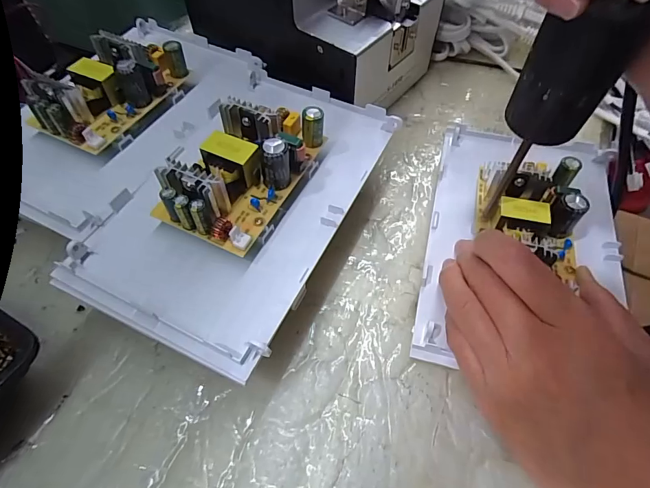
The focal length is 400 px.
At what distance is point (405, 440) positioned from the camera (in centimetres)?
20.1

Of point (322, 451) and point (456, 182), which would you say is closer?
point (322, 451)

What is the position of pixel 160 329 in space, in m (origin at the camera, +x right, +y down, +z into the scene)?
(-0.079, 0.041, 0.191)

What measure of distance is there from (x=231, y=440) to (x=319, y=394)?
0.050 meters

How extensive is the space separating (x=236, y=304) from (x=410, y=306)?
0.352 feet

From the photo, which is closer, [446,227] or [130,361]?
[130,361]

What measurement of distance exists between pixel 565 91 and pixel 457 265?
0.111 metres

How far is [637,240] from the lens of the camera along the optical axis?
0.789 meters

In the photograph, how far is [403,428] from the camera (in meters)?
0.204

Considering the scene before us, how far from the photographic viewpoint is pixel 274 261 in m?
0.215

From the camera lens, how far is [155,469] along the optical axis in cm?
19.5

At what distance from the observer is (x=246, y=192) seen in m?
0.226

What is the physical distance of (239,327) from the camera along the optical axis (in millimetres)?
194

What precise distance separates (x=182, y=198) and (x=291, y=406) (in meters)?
0.122

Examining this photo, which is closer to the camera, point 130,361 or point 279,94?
point 130,361

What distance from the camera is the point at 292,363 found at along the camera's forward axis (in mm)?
225

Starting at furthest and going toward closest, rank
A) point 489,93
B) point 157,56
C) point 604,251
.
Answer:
point 489,93 → point 157,56 → point 604,251

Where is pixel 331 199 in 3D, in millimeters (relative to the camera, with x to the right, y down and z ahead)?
(4, -26, 237)

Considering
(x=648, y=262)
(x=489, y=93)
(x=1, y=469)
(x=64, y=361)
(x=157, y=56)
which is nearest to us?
(x=1, y=469)

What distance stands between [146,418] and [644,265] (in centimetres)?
95.3

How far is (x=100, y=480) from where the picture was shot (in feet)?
0.628

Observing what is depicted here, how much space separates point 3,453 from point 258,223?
172mm

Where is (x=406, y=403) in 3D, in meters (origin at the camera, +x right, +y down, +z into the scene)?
(0.043, 0.085, 0.211)
